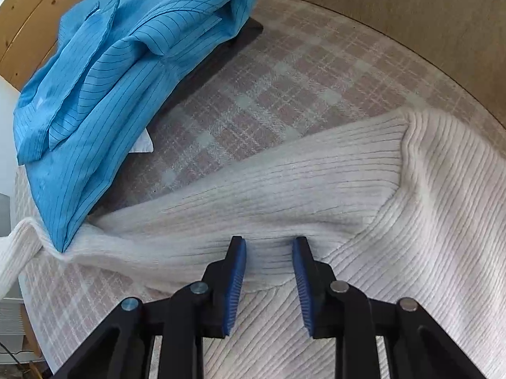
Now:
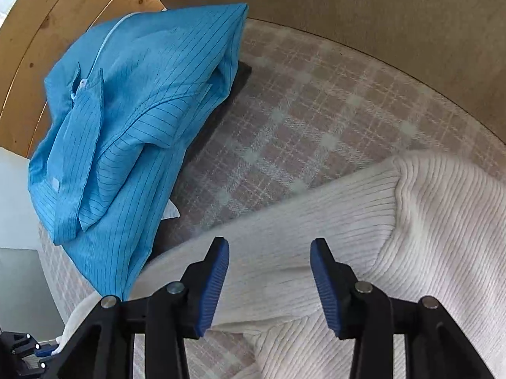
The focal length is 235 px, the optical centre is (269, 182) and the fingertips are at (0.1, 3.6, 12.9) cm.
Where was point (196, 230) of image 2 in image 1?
[166, 173]
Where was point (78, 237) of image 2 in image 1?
[42, 157]
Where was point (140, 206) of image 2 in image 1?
[114, 114]
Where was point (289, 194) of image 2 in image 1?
[278, 142]
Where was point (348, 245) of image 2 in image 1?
[343, 195]
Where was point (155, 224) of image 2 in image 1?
[123, 148]
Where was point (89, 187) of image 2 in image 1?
[70, 100]
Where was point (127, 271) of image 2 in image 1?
[79, 199]
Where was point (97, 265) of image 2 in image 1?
[50, 185]
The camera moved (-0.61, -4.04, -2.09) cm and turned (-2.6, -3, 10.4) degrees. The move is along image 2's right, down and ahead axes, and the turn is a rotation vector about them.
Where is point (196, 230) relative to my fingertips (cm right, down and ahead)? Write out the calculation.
Same point in image 1: (166, 173)
Lens distortion: small
Without the rotation = (166, 173) rotated by (2.6, 3, -10.4) degrees = (179, 180)
Disparity in y = 180 − 230 = -50 px
Pixels from centre = 180 − 182 = -2 px
Depth = (focal length × move down − pixels from centre × move ahead) / disparity = (235 × (-4.04) − (-2) × (-2.09)) / (-50) = (-949.4 − 4.18) / (-50) = -953.58 / (-50) = 19.1 cm
Right of the camera ≈ -6.3 cm
Down from the camera ≈ 4.1 cm
From the fingertips = (right, down, depth) − fingertips = (-6.3, 4.1, 19.1) − (0.1, 3.6, 12.9) = (-6.4, 0.5, 6.2) cm
Between the fingers? no
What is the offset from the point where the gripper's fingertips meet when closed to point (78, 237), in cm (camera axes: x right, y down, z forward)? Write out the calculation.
Same point in image 1: (42, 157)
Lens distortion: too large to triangulate
Depth ≈ 15.1 cm
Right of the camera ≈ -16.9 cm
Down from the camera ≈ 4.8 cm
From the fingertips = (right, down, depth) − fingertips = (-16.9, 4.8, 15.1) − (0.1, 3.6, 12.9) = (-17.0, 1.2, 2.2) cm
Between the fingers? no
